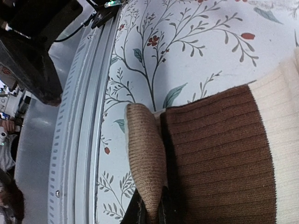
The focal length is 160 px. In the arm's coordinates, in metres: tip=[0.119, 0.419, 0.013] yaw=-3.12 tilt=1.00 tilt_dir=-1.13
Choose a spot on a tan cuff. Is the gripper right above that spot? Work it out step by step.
Tan cuff: at (142, 149)
Where the gripper would land: (158, 191)
Error right in the picture ≈ 0.005 m (measured parallel to the ground, though from here the point appears left of the landing spot)
Error up in the picture ≈ 0.026 m
Picture right, in the arm's axes = (cos(yaw), sin(yaw)) = (cos(-3.12), sin(-3.12)) = (-1.000, -0.022)
Picture up, in the arm's axes = (-sin(yaw), cos(yaw)) = (0.022, -1.000)
Move = error right × picture right + error up × picture up = 0.005 × (-1.000, -0.022) + 0.026 × (0.022, -1.000) = (-0.004, -0.026) m
Target = tip + move = (0.119, 0.419) + (-0.004, -0.026) = (0.115, 0.393) m
Distance to move = √((-0.004)² + (-0.026)²) = 0.026 m
Lined up (within 0.02 m)? 0.026 ≥ 0.02, so no
